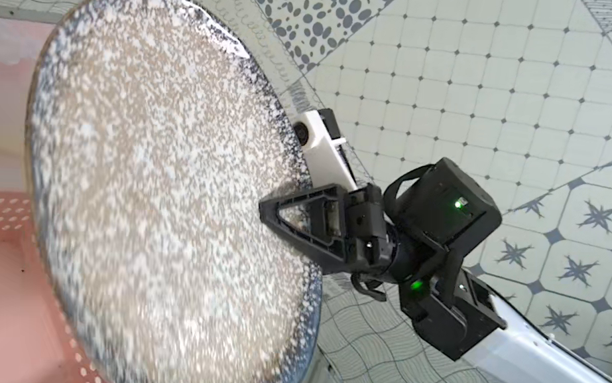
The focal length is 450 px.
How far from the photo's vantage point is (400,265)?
440mm

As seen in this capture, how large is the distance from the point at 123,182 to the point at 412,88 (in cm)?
63.3

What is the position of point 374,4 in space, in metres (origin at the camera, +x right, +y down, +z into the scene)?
(0.096, -0.273, 0.778)

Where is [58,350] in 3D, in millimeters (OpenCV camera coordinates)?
(-258, 158, 415)

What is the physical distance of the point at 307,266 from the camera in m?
0.386

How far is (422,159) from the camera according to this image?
806 millimetres

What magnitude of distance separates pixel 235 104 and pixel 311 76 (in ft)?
1.637

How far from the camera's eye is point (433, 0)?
0.758 metres

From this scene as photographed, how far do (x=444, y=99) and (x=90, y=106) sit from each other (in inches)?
25.67

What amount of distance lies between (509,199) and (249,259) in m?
0.581

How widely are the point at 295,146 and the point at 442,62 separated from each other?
44.1cm

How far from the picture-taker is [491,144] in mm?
780

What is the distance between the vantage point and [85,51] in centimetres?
21.5

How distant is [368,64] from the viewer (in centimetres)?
79.7

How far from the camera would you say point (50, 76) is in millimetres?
188

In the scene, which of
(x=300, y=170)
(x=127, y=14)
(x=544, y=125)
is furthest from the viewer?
(x=544, y=125)

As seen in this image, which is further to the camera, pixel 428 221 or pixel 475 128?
pixel 475 128

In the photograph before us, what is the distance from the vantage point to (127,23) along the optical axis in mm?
249

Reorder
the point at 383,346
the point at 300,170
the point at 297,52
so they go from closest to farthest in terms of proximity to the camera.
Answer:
the point at 300,170, the point at 297,52, the point at 383,346

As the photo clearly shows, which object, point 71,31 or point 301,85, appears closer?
point 71,31

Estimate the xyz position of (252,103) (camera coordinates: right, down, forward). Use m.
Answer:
(-0.044, -0.065, 0.360)

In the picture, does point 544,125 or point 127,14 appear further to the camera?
point 544,125

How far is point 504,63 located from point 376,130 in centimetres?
18.7
